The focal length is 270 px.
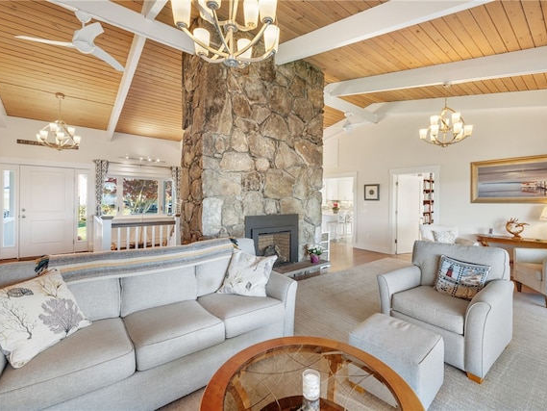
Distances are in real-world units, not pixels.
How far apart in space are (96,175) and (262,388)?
6.95 meters

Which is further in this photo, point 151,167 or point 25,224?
point 151,167

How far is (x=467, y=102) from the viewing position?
503cm

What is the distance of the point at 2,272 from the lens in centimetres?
174

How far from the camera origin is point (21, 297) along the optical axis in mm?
1536

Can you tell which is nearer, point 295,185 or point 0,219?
point 295,185

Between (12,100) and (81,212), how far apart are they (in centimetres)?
257

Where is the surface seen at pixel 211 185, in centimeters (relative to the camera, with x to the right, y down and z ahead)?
(-82, -27, 359)

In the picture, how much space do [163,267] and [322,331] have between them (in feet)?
5.22

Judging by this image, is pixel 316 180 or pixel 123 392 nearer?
pixel 123 392

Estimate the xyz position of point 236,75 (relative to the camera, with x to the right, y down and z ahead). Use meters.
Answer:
(-0.52, -1.80, 3.76)

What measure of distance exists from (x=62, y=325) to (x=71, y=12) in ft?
12.9

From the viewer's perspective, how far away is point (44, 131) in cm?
524

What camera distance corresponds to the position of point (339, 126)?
24.0ft

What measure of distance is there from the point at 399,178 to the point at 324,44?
4016 mm

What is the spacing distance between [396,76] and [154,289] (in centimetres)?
469

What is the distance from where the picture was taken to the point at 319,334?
255cm

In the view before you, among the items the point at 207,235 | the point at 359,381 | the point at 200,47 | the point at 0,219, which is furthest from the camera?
the point at 0,219

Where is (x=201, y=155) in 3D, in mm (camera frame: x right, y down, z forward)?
(-935, -652, 3543)

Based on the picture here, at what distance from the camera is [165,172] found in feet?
25.2

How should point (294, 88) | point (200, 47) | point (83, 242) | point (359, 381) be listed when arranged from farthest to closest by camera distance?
point (83, 242) → point (294, 88) → point (200, 47) → point (359, 381)

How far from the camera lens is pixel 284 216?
431cm

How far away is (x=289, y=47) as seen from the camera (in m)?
3.81
